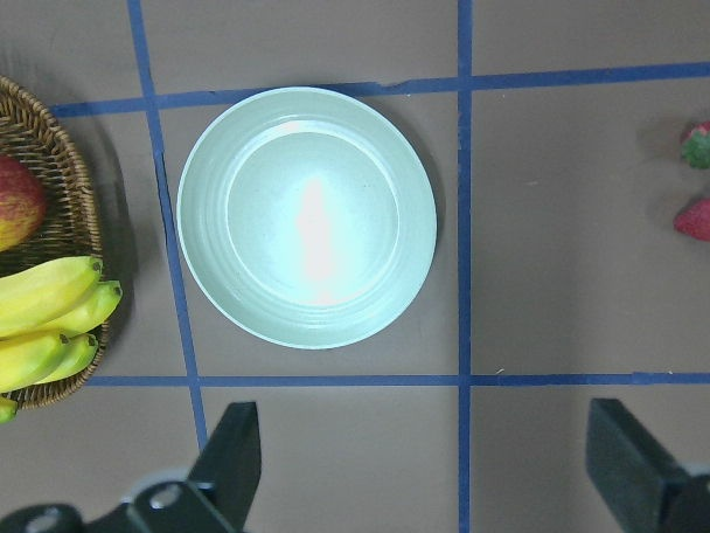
Operator: Suppose the strawberry at x=704, y=221 stays put and the gripper edges left from the camera's view. Does the gap between them shrink?
Robot: No.
Operator: If this photo were placed immediately to the right of another photo, would the basket at x=32, y=135 be closer to the join than to this photo's outer edge?
Robot: Yes.
Operator: If one sentence says the strawberry at x=704, y=221 is not left of centre and another says the strawberry at x=704, y=221 is not right of centre, which sentence is correct, the first or the second?
Robot: The first.
